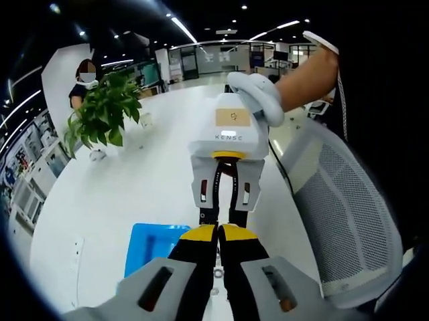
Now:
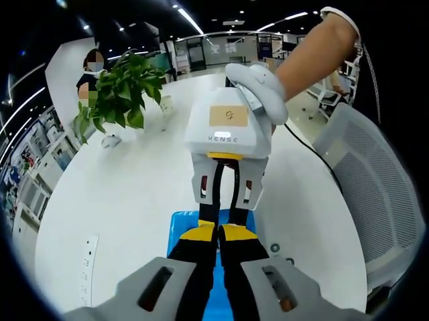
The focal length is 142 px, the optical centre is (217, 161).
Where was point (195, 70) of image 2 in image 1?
[188, 79]
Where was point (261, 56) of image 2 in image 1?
[253, 65]
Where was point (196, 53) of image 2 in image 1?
[189, 61]
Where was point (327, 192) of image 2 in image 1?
[281, 213]
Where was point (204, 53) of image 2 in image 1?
[197, 61]
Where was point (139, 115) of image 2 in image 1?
[118, 135]
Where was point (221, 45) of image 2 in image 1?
[215, 54]
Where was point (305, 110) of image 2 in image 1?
[293, 120]
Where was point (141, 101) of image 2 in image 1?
[121, 121]
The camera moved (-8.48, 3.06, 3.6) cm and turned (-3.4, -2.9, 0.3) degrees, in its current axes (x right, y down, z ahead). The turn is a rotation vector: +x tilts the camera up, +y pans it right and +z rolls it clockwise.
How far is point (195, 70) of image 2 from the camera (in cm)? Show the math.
In image 1: (188, 79)
Lens distortion: too large to triangulate
Estimated depth ≈ 504.1 cm
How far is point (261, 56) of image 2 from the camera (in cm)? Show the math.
In image 1: (253, 65)
Lens distortion: too large to triangulate
Estimated depth ≈ 443.5 cm
